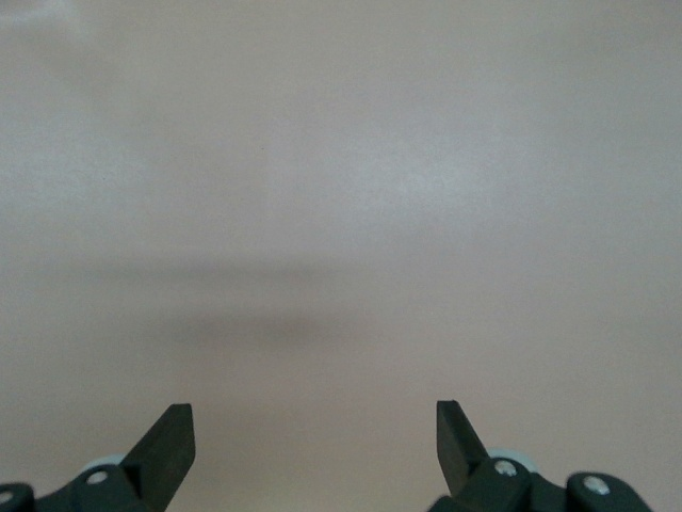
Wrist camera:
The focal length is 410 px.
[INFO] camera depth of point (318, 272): 62.2 cm
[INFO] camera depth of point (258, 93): 59.8 cm
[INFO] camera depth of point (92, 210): 62.3 cm
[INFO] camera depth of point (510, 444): 63.9 cm
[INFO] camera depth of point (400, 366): 63.2 cm
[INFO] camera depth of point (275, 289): 62.6 cm
